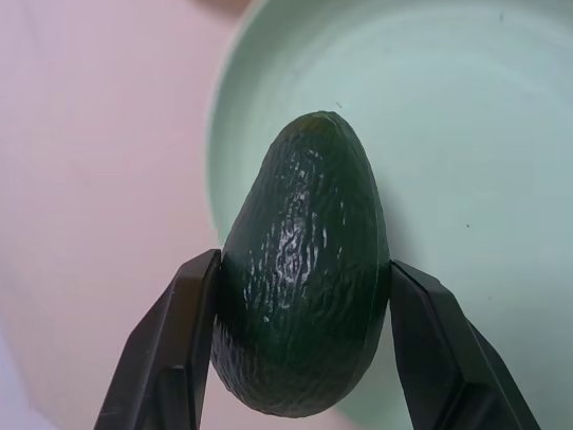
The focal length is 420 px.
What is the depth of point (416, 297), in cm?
10.7
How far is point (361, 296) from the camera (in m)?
0.105
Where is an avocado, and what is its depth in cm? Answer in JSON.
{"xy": [305, 271], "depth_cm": 10.1}
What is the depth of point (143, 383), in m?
0.079
